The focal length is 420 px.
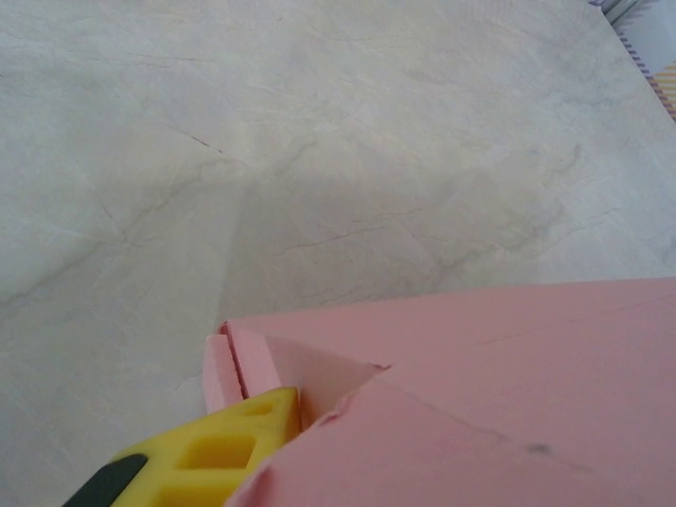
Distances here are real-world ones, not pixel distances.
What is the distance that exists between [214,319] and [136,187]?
0.073m

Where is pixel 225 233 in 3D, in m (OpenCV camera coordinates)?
(-0.052, -0.010, 0.202)

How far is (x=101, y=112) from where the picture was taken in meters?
0.202

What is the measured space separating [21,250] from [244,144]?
117 mm

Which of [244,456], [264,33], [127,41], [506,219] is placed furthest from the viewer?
[506,219]

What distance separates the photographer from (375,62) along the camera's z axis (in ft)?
1.019

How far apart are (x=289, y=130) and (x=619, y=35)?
615mm

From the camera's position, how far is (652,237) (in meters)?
0.375

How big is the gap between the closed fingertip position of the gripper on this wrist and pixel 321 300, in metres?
0.117

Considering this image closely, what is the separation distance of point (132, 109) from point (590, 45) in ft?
1.813

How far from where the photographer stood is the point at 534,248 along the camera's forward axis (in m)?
0.296

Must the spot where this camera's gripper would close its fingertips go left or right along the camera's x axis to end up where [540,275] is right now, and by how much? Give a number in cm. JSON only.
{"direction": "right", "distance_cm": 14.4}

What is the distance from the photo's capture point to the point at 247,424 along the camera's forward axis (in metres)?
0.073

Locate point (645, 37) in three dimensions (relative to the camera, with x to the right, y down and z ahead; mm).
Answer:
(442, -306, 578)

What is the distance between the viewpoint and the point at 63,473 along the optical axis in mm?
140

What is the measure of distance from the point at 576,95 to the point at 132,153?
43.9 cm

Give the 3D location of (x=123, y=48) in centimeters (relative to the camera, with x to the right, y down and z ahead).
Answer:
(-11.3, -11.2, 22.3)

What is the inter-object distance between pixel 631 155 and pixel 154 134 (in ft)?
1.504

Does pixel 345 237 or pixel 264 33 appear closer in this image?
pixel 345 237

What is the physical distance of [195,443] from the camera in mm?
69

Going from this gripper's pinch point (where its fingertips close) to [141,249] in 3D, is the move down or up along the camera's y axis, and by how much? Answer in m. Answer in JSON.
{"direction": "up", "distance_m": 0.037}

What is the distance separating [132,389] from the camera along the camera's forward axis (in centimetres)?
15.9

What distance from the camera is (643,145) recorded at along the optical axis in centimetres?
45.3

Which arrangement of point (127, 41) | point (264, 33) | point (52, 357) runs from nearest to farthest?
point (52, 357) < point (127, 41) < point (264, 33)

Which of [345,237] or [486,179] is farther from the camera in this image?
[486,179]

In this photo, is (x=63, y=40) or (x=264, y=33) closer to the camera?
(x=63, y=40)

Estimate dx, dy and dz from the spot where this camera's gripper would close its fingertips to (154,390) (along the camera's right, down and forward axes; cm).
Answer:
(-7.0, 1.8, 6.9)
